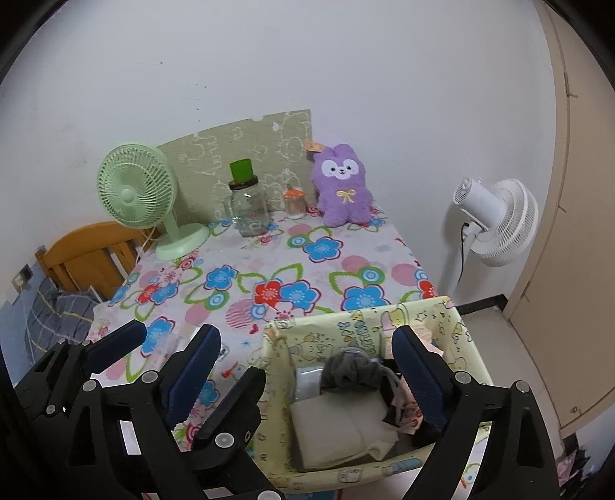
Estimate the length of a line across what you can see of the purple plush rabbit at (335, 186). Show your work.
True size ≈ 12.0 cm
Opposite edges: (317, 190), (365, 181)
Size in the image = sqrt((365 - 317)^2 + (190 - 181)^2) = 49 px
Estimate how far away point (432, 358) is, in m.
0.08
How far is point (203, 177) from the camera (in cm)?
61.2
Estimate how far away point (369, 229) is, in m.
0.53
